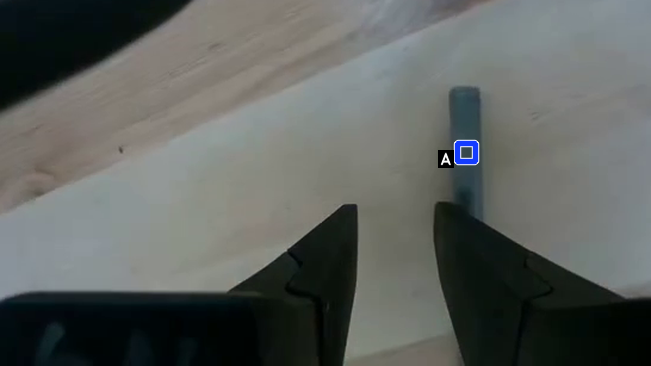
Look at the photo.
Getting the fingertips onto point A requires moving 19mm to the right, 19mm up and 7mm forward.
